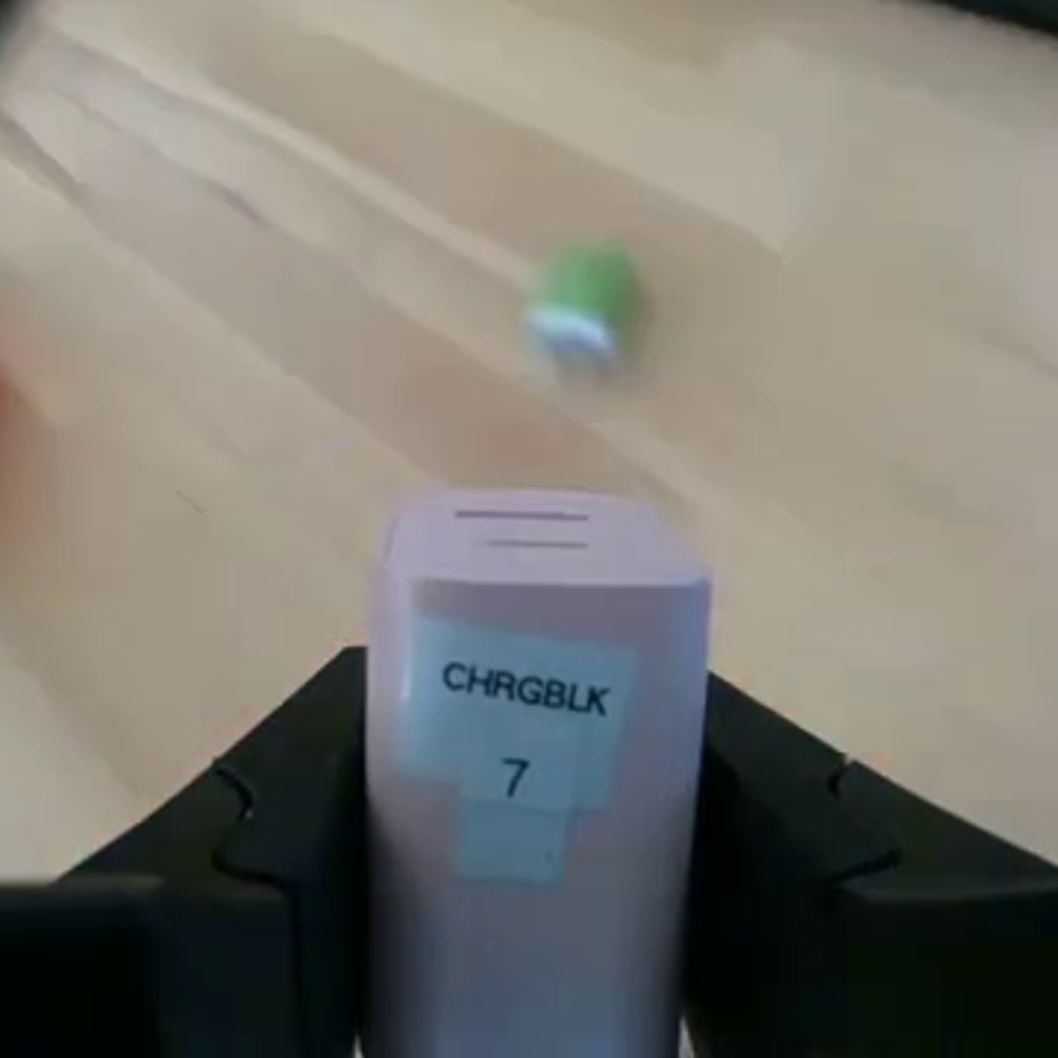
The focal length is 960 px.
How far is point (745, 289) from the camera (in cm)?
34.4
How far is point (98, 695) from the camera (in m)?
0.430
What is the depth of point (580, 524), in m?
0.089
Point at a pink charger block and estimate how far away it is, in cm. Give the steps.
Pixel: (545, 598)
Endpoints: (368, 773), (697, 776)
Size in pixels = √((697 − 368)² + (776 − 773)²) = 329 px
Physical size ≈ 2.5 cm
Depth = focal length × physical size ÷ size in pixels = 960 × 2.5 ÷ 329 = 7.3 cm
